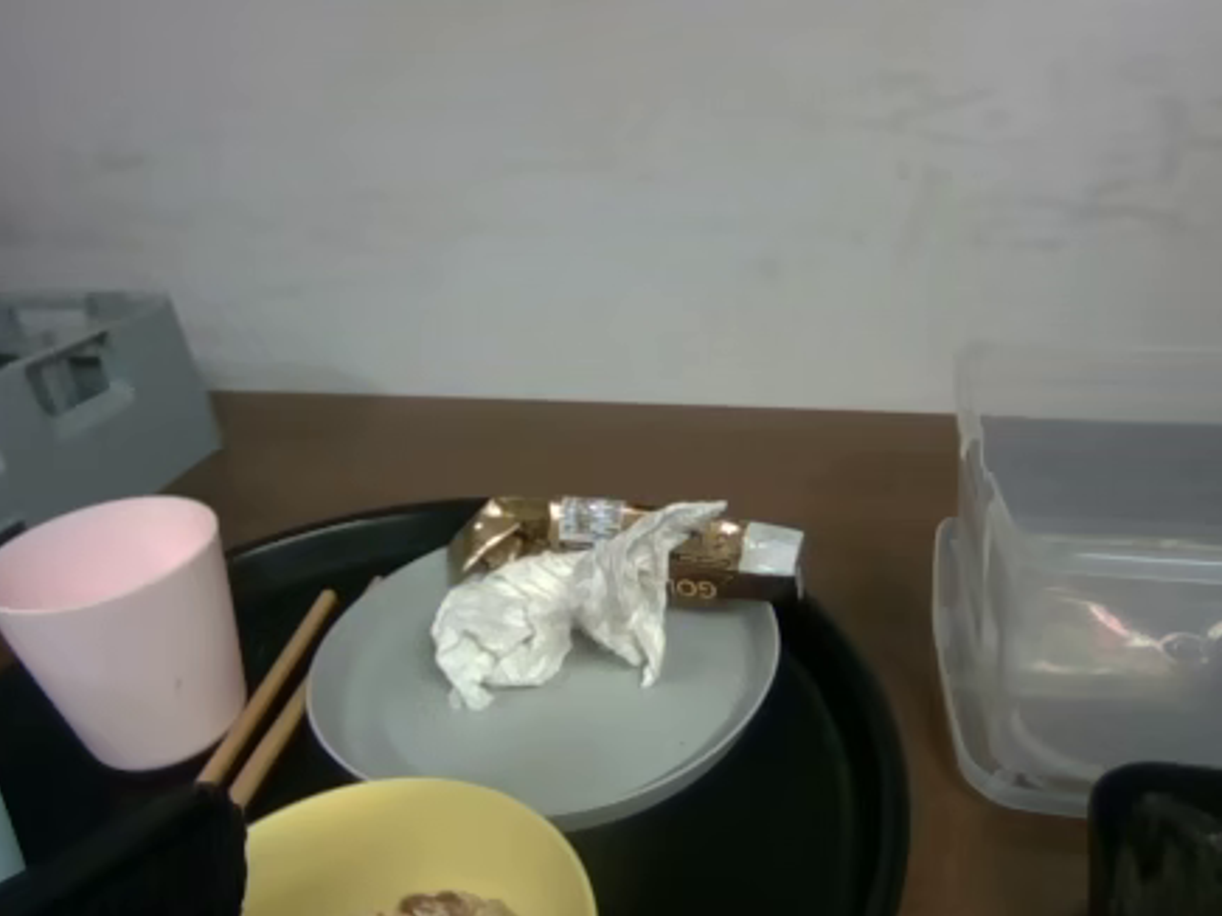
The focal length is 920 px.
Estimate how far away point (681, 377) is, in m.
0.631
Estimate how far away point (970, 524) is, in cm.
34.3
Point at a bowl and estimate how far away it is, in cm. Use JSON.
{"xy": [380, 841], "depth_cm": 26.9}
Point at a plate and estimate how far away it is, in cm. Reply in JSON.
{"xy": [585, 746], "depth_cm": 34.2}
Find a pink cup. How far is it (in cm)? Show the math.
Pixel: (155, 706)
Edges: (86, 509), (132, 769)
Apparent size = √((132 − 86)² + (769 − 509)²) = 264 px
Real size ≈ 10.0 cm
Depth = focal length × real size ÷ apparent size = 920 × 10.0 ÷ 264 = 34.8 cm
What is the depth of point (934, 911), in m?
0.279
